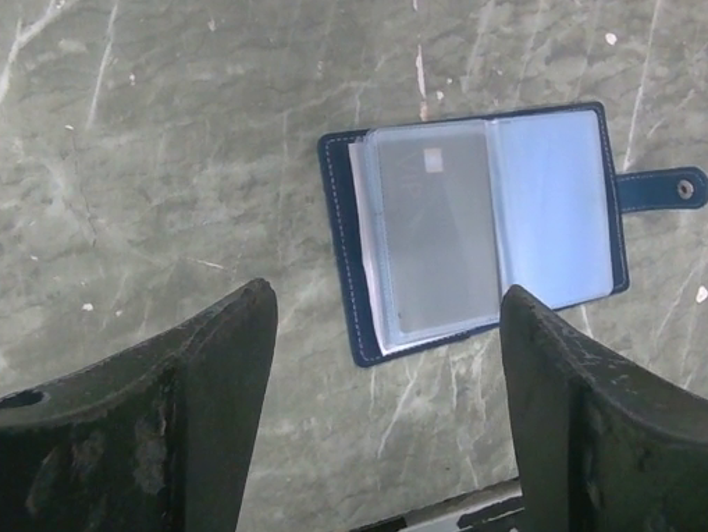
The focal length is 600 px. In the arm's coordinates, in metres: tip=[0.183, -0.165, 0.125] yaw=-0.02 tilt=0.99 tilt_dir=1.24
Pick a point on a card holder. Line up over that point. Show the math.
Card holder: at (477, 231)
Where the gripper would land: (278, 268)
Error right in the image ≈ 0.091 m
Error up in the image ≈ 0.018 m
Image right, in the arm's axes = (cos(yaw), sin(yaw)) = (cos(-0.02), sin(-0.02)) = (1.000, -0.020)
Image up, in the arm's axes = (-sin(yaw), cos(yaw)) = (0.020, 1.000)
Move = error right * image right + error up * image up = 0.091 * (1.000, -0.020) + 0.018 * (0.020, 1.000) = (0.091, 0.016) m
Goal = tip + move = (0.183, -0.165) + (0.091, 0.016) = (0.274, -0.149) m
Distance to move = sqrt(0.091^2 + 0.016^2) = 0.092 m
Lined up before moving (within 0.02 m)? 0.092 >= 0.02, so no
